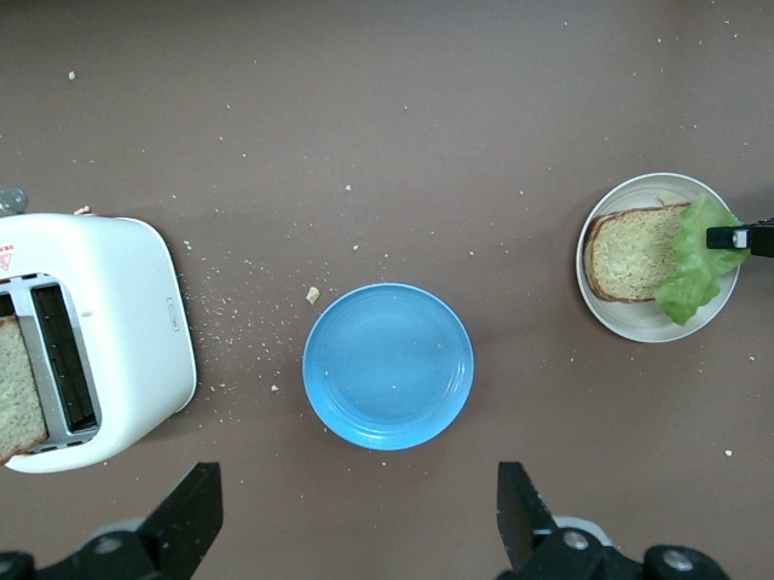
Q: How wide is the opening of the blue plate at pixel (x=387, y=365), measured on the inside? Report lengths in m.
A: 0.184
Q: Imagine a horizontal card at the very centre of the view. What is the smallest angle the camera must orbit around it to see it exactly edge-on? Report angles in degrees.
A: 85
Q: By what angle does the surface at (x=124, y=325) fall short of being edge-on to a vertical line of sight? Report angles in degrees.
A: 5
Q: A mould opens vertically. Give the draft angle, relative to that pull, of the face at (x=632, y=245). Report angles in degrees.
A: 88
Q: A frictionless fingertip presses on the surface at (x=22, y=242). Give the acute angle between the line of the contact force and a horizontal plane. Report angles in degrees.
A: 88
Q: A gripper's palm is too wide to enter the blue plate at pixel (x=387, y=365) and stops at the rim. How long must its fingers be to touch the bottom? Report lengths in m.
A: 0.017
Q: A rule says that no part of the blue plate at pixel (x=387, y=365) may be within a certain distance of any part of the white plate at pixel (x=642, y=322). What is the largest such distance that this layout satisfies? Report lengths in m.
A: 0.145
